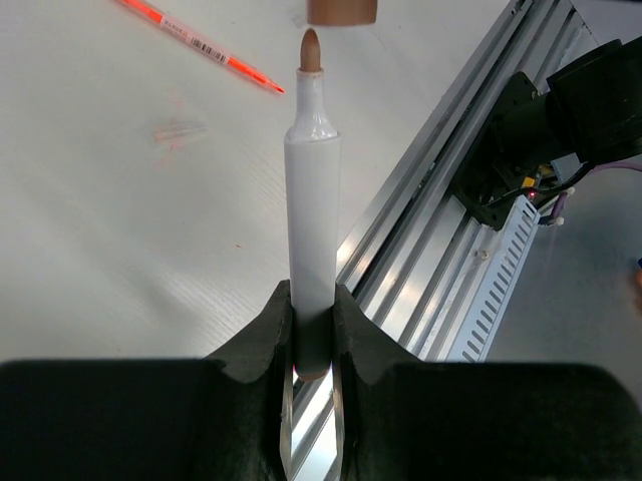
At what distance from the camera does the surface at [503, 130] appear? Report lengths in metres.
0.386

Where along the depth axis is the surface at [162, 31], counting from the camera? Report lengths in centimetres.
26.3

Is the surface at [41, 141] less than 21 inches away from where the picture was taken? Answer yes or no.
yes

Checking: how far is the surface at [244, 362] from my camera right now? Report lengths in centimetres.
7.7

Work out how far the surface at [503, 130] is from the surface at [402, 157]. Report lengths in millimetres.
119

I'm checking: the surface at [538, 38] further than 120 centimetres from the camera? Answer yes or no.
no

